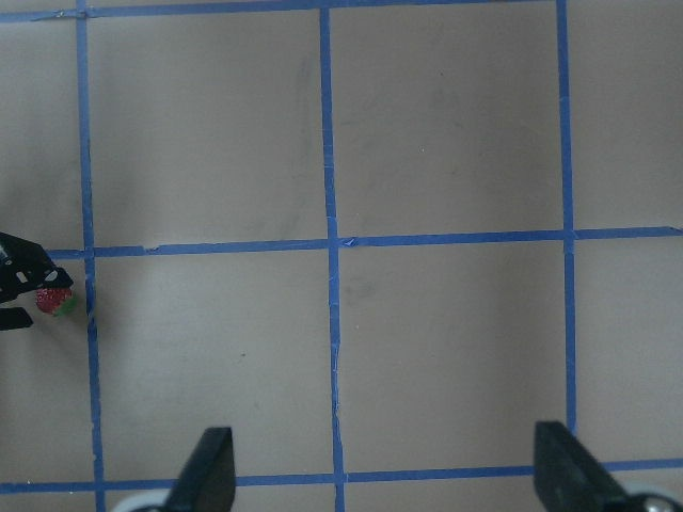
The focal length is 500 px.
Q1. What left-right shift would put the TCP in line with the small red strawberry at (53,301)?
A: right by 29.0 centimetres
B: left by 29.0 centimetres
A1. B

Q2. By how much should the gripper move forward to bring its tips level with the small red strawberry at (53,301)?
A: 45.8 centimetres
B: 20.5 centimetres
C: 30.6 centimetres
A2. C

